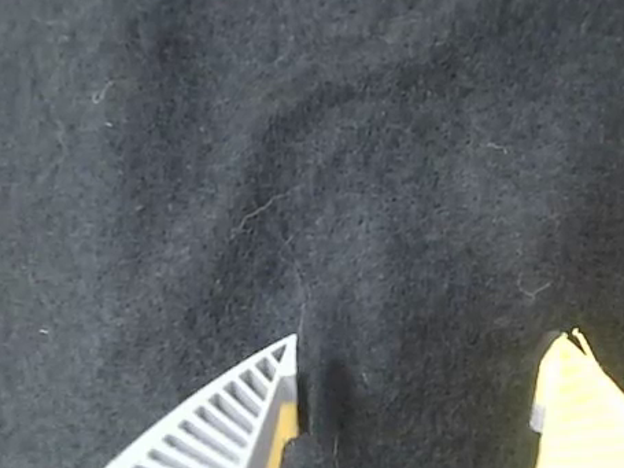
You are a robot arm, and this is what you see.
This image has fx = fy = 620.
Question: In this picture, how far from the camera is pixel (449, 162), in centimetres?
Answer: 13.4cm

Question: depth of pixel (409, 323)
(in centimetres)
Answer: 13.4cm

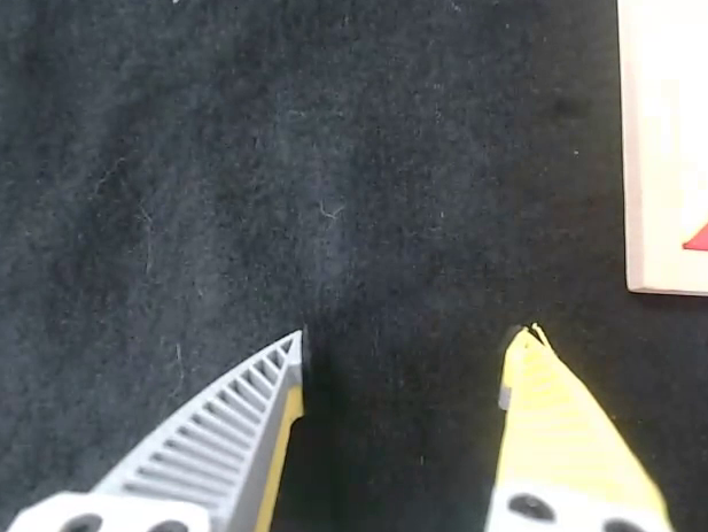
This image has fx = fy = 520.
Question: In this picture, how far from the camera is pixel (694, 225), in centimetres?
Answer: 13.5cm

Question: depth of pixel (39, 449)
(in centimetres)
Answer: 13.4cm

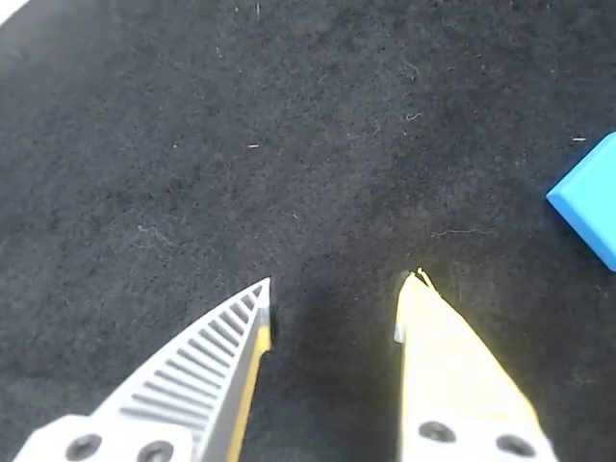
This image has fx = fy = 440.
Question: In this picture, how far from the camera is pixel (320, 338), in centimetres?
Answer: 14.4cm

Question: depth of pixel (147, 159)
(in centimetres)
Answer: 15.1cm

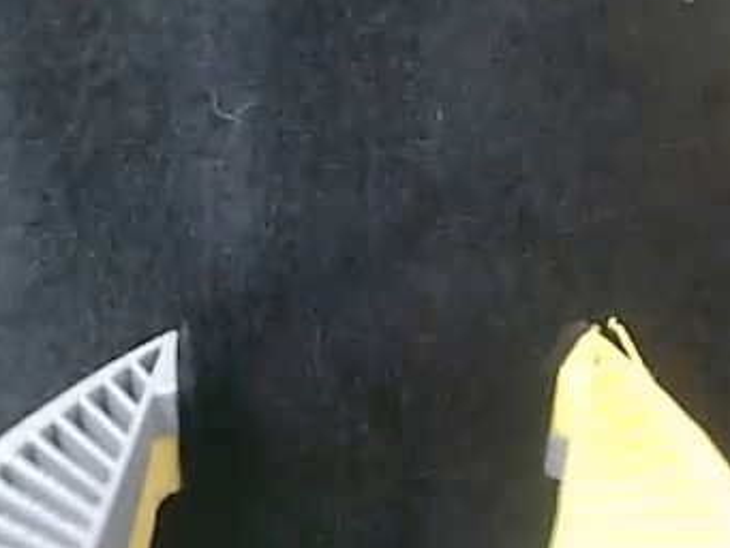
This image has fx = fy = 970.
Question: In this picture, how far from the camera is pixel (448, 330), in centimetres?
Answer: 13.9cm

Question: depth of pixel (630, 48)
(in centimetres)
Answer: 14.3cm

